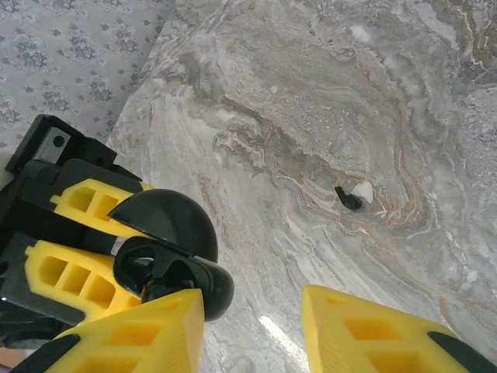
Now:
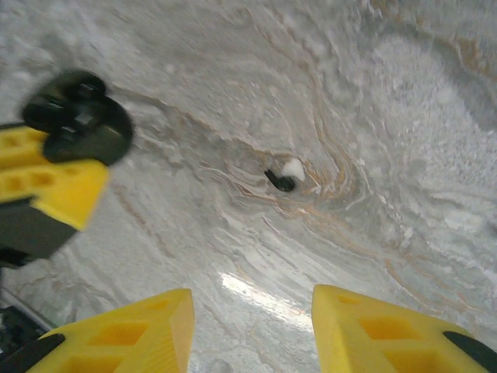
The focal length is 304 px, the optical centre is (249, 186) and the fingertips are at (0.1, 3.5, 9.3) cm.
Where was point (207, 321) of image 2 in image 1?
[245, 315]
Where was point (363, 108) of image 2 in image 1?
[445, 146]
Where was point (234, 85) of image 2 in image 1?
[327, 109]
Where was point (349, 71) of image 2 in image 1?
[439, 111]
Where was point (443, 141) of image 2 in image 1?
out of view
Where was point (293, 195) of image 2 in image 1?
[358, 215]
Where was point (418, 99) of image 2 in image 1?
out of view
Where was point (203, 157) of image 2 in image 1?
[283, 166]
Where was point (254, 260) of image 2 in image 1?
[305, 268]
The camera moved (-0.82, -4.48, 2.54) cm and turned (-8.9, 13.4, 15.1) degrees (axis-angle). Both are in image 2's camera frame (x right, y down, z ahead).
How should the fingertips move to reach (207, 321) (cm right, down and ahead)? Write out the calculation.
In image 1: (245, 315)
Lens distortion: small
With the camera's turn undone = (245, 315) rotated by (8.9, -13.4, -15.1) degrees = (202, 270)
Parallax in y = 270 - 321 = -51 px
Pixels from centre = 270 - 186 = 84 px
Depth = (focal length · move down - pixels from centre · move ahead) / parallax = (304 · (-4.48) - 84 · 2.54) / (-51) = (-1361.92 - 213.36) / (-51) = -1575.28 / (-51) = 30.9 cm
Right of the camera = (x - centre x) · depth / focal length = (207 - 249) · 30.9 / 304 = -4.3 cm
Down from the camera = (y - centre y) · depth / focal length = (321 - 186) · 30.9 / 304 = 13.7 cm
From the fingertips = (right, down, depth) - fingertips = (-4.3, 13.7, 30.9) - (0.1, 3.5, 9.3) = (-4.4, 10.2, 21.6) cm
Would the fingertips close on that exact spot? no
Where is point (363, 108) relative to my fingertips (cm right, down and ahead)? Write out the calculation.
In image 1: (445, 146)
Lens distortion: small
With the camera's turn undone = (445, 146) rotated by (8.9, -13.4, -15.1) degrees = (341, 66)
Parallax in y = 66 - 108 = -42 px
Pixels from centre = 66 - 186 = -120 px
Depth = (focal length · move down - pixels from centre · move ahead) / parallax = (304 · (-4.48) - (-120) · 2.54) / (-42) = (-1361.92 - (-304.8)) / (-42) = -1057.12 / (-42) = 25.2 cm
Right of the camera = (x - centre x) · depth / focal length = (363 - 249) · 25.2 / 304 = 9.4 cm
Down from the camera = (y - centre y) · depth / focal length = (108 - 186) · 25.2 / 304 = -6.5 cm
From the fingertips = (right, down, depth) - fingertips = (9.4, -6.5, 25.2) - (0.1, 3.5, 9.3) = (9.3, -10.0, 15.9) cm
Would the fingertips close on that exact spot? no
